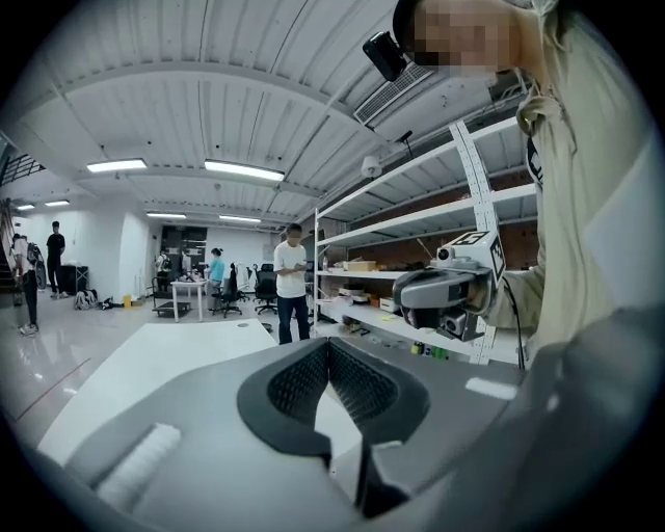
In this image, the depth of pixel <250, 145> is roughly 1.60 m.
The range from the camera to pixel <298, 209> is 3.89 m.
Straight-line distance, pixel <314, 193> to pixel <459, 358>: 3.20 m.
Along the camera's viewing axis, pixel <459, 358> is 0.97 m out.
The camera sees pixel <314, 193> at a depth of 2.87 m.
